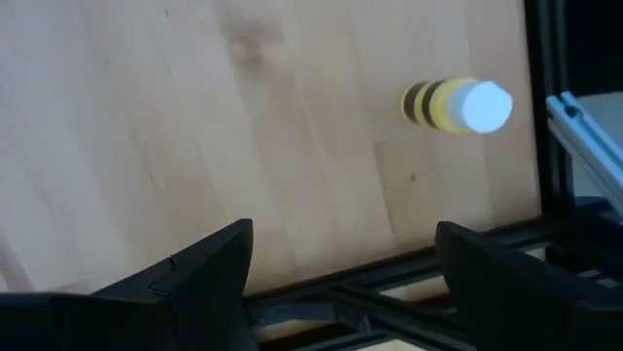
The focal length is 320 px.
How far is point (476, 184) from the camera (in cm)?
28.2
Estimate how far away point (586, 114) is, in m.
0.250
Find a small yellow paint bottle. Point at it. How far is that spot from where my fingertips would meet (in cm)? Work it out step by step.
Where the fingertips would meet: at (343, 233), depth ≈ 11.0 cm
Small yellow paint bottle: at (463, 105), depth ≈ 16.7 cm
Forward = object depth - fingertip depth = 16.7 - 11.0 = 5.7 cm
Right of the fingertips ≈ 6.9 cm
Down from the fingertips ≈ -5.8 cm
Total distance = √(forward² + right² + down²) = √(5.7² + 6.9² + (-5.8)²) = 10.7 cm
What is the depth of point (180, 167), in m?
0.264
